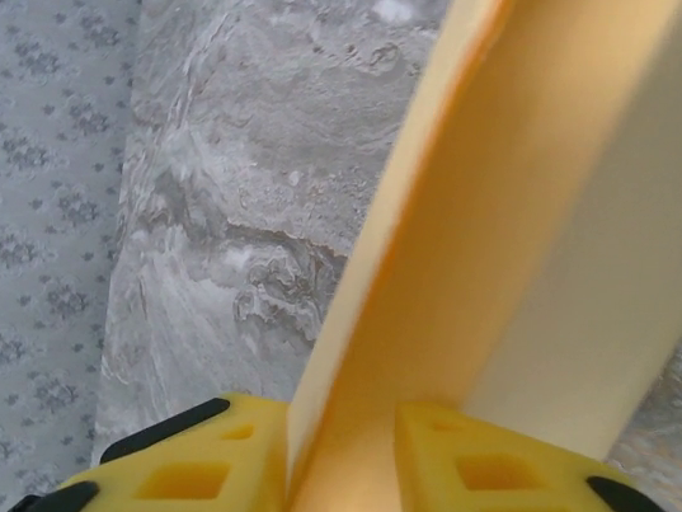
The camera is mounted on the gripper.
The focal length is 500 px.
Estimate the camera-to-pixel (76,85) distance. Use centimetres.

It's roughly 59.9 cm from the lens.

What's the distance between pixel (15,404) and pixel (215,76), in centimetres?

Approximately 45.1 cm.

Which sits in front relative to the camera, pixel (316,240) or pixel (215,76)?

Pixel (316,240) is closer.

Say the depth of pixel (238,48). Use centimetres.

The depth is 39.0 cm.

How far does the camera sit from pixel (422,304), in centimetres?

Roughly 8.0 cm from the viewpoint.

